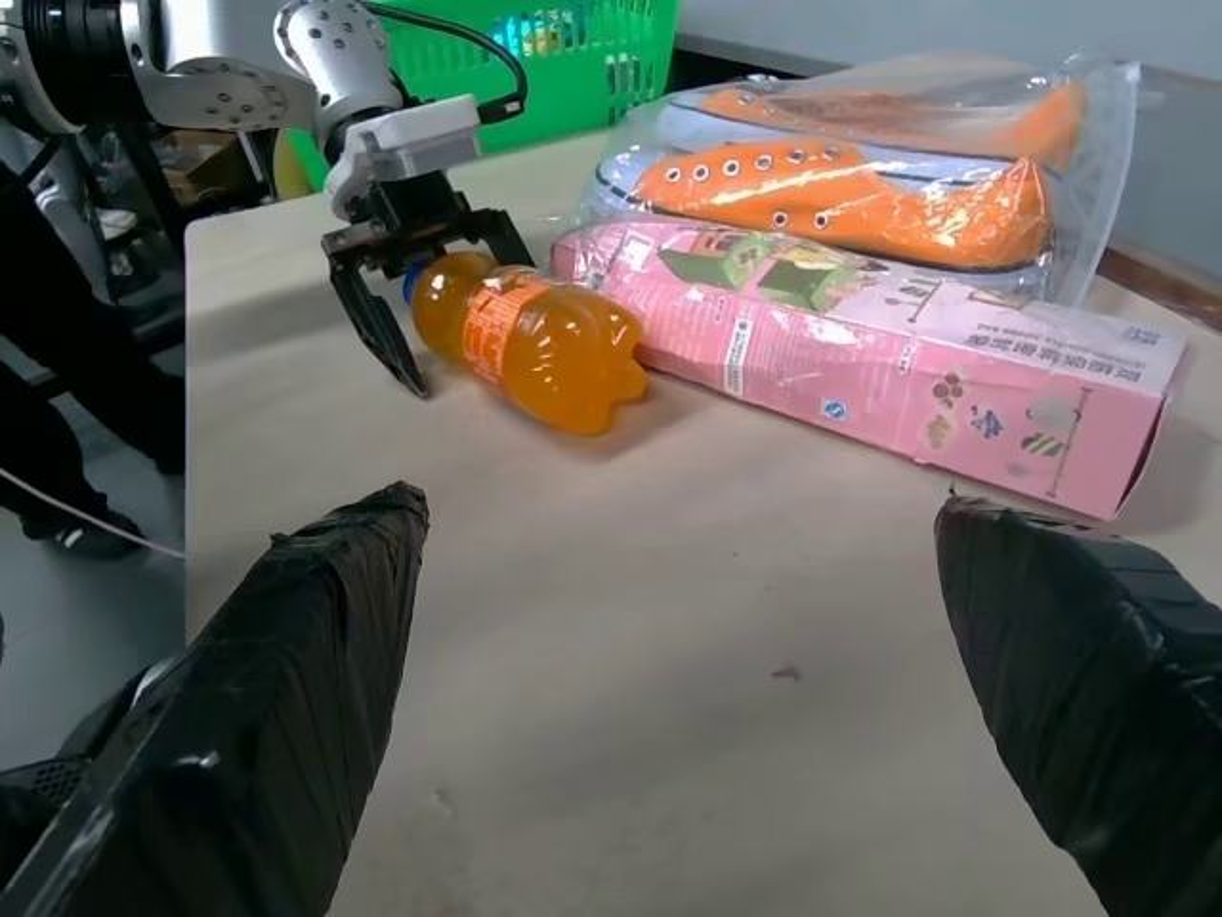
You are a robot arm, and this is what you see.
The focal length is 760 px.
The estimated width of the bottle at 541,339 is 5 cm.
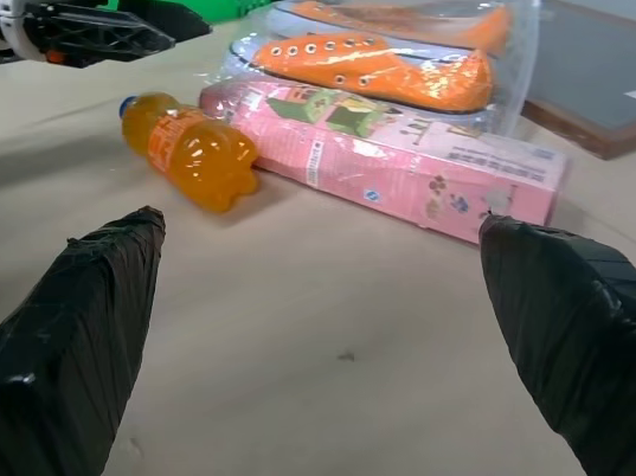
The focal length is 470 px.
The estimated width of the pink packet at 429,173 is 7 cm.
